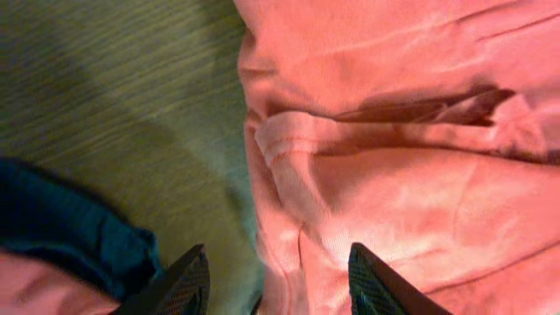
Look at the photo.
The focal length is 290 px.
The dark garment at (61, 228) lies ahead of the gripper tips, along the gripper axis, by 5.7 cm.
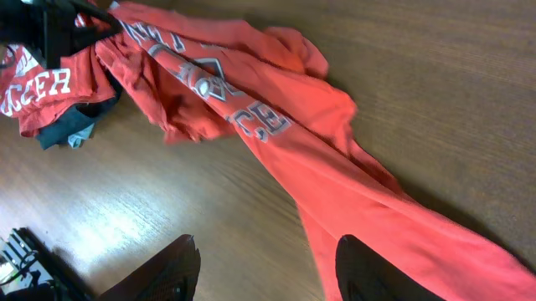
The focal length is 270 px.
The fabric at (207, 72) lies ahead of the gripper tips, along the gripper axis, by 33.8 cm.
